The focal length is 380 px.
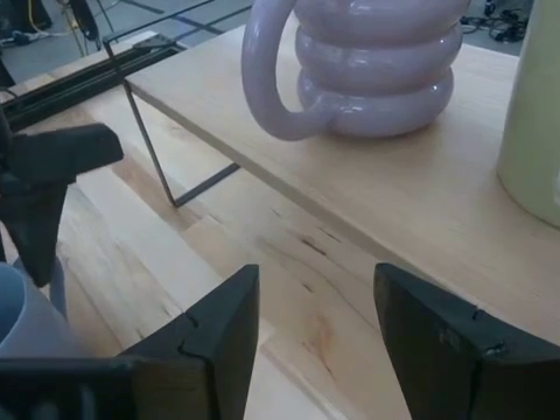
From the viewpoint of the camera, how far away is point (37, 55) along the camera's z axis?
112.62 inches

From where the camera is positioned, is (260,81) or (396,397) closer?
(260,81)

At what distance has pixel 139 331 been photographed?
0.315m

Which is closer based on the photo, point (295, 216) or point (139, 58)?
point (295, 216)

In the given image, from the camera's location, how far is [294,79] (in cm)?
27.8

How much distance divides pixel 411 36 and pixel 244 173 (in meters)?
0.292

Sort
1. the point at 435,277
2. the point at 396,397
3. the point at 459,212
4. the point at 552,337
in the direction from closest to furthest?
1. the point at 552,337
2. the point at 435,277
3. the point at 459,212
4. the point at 396,397

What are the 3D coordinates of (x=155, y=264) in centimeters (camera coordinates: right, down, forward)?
(-11.9, 5.2, 36.4)

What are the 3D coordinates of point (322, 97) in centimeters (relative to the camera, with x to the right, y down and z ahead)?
(2.3, -6.0, 20.1)

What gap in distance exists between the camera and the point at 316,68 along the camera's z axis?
0.196 meters

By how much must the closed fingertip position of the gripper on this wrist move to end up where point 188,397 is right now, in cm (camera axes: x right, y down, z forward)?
(-2.3, 0.7, -5.7)

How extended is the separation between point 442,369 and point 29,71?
3295 millimetres

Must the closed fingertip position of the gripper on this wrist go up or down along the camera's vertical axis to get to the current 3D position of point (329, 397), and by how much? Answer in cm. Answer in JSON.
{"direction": "down", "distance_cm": 11.2}

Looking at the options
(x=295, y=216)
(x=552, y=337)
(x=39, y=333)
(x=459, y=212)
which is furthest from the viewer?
(x=295, y=216)

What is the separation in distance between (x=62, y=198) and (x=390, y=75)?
230mm

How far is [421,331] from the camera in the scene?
0.077 m

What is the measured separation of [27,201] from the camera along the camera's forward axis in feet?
0.819

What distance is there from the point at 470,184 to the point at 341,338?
0.526ft

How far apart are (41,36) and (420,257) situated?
394.0 centimetres

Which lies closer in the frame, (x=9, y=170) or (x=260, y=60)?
(x=260, y=60)

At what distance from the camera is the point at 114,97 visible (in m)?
0.615

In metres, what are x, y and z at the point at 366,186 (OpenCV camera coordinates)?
(0.044, -0.012, 0.194)

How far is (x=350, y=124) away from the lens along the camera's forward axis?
20.4cm

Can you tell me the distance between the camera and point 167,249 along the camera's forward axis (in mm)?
376

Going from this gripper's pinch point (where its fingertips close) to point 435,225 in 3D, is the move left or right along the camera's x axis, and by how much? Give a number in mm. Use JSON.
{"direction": "right", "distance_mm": 60}

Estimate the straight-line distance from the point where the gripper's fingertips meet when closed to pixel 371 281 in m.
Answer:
0.229

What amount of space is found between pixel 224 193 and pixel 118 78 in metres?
0.367
